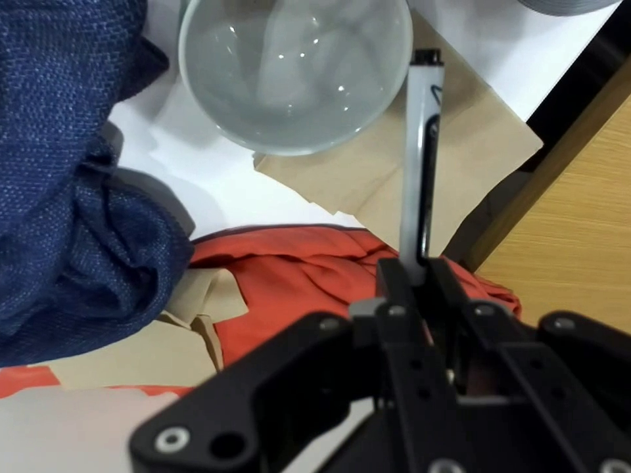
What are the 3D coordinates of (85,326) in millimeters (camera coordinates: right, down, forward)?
(-201, 79, 426)

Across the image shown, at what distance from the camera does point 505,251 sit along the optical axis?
597mm

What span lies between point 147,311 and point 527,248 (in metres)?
0.455

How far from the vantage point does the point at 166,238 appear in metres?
0.368

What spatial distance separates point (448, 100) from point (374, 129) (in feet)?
0.207

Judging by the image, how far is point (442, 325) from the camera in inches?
5.64

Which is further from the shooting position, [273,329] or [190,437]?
[273,329]

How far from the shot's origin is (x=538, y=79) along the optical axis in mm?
401

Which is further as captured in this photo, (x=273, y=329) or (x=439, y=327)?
(x=273, y=329)

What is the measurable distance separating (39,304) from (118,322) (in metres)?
0.088

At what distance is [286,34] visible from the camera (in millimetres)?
301

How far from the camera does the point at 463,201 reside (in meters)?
0.490

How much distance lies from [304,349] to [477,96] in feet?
1.115

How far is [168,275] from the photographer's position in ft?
1.239

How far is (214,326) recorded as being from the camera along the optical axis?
0.457 meters

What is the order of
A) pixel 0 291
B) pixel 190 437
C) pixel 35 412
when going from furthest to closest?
pixel 35 412 → pixel 0 291 → pixel 190 437

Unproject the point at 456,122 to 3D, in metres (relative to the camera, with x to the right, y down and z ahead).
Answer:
(0.120, -0.097, 0.409)

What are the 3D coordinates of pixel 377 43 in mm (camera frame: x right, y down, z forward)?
(35, -110, 273)

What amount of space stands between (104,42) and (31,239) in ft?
0.502

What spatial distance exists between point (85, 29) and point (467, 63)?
0.858ft

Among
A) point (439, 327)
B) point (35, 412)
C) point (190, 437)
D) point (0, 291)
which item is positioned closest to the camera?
point (190, 437)

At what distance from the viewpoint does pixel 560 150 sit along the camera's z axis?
511mm

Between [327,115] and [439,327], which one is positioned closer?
[439,327]
